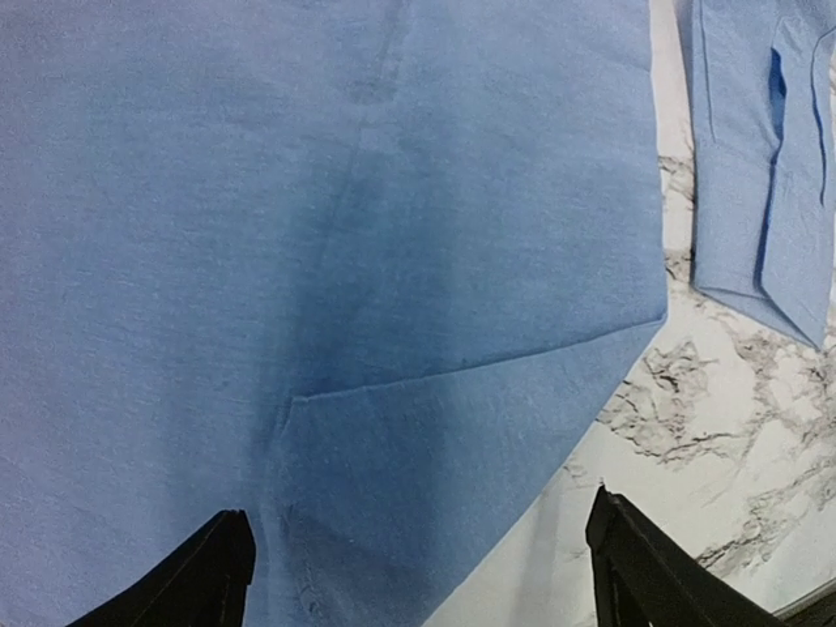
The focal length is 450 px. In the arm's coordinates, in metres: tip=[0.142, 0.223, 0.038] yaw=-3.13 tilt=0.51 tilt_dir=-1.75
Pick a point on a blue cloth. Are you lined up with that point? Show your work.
Blue cloth: at (332, 268)
Going straight down, the gripper lands at: (402, 502)
Gap right in the picture ~ -0.017 m
Gap up in the picture ~ 0.064 m
Picture right, in the arm's axes = (cos(yaw), sin(yaw)) = (cos(-3.13), sin(-3.13)) = (-1.000, -0.012)
Picture up, in the arm's axes = (-sin(yaw), cos(yaw)) = (0.012, -1.000)
Move = gap right * picture right + gap up * picture up = -0.017 * (-1.000, -0.012) + 0.064 * (0.012, -1.000) = (0.018, -0.064) m
Goal = tip + move = (0.142, 0.223) + (0.018, -0.064) = (0.160, 0.159) m
Distance to move = sqrt(0.018**2 + (-0.064)**2) = 0.066 m
Lined up (within 0.02 m)? 0.066 >= 0.02, so no
